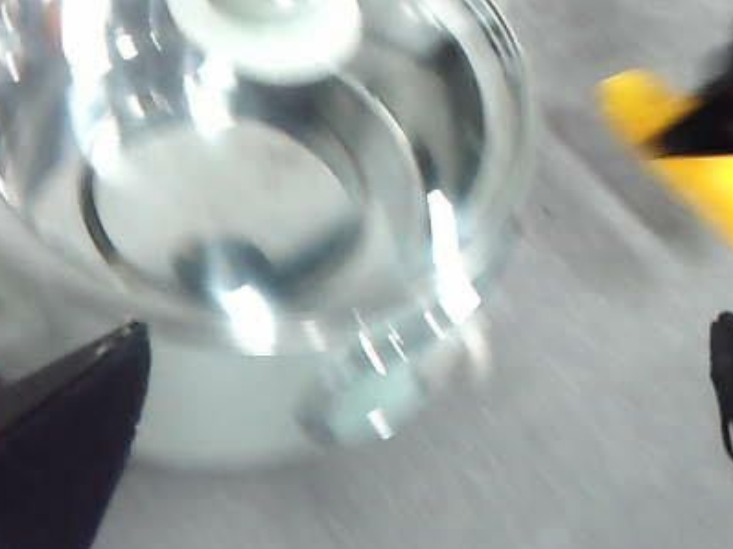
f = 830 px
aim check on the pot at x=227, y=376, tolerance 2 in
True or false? False.
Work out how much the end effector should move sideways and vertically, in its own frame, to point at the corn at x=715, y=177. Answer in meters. Right by 0.149 m / down by 0.083 m.
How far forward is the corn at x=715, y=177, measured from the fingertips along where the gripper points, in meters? Approx. 0.296 m.
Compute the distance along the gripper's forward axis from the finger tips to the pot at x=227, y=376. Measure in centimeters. Approx. 12.8 cm.
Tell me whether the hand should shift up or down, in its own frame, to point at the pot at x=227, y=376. Down.
